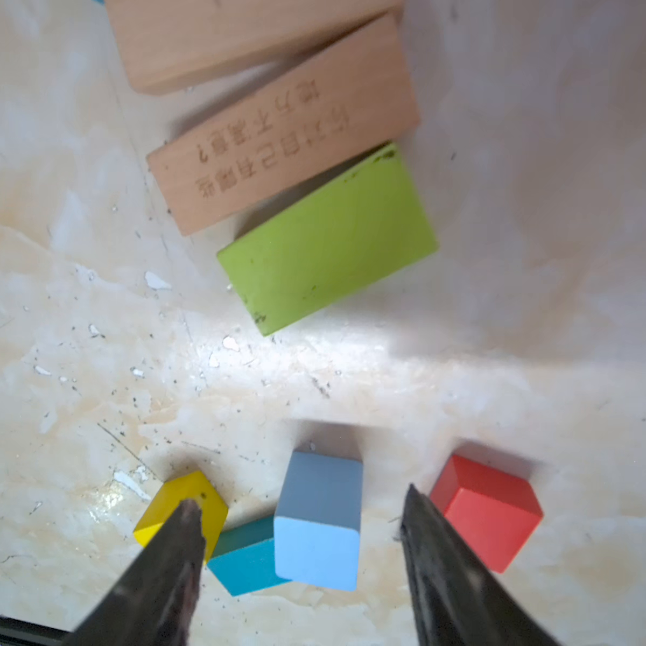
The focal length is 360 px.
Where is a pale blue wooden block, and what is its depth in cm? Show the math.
Location: (320, 499)
Edge pixels: (274, 518), (359, 523)
Span in the image = sqrt((359 - 274)^2 + (523 - 518)^2) = 85 px
Actual span ≈ 2.9 cm
Distance = focal length * actual span / span in the image = 360 * 2.9 / 85 = 12.3 cm
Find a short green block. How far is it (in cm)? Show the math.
Location: (356, 230)
Edge pixels: (234, 290), (417, 195)
Span in the image = sqrt((417 - 234)^2 + (290 - 195)^2) = 206 px
Actual span ≈ 6.1 cm
Distance = focal length * actual span / span in the image = 360 * 6.1 / 206 = 10.7 cm
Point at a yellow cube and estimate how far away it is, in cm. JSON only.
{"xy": [194, 487], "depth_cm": 16.0}
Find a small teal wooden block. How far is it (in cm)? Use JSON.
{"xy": [241, 563], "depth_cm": 16.4}
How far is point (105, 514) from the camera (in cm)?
19.3
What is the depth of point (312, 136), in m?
0.10
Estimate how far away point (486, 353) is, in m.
0.12
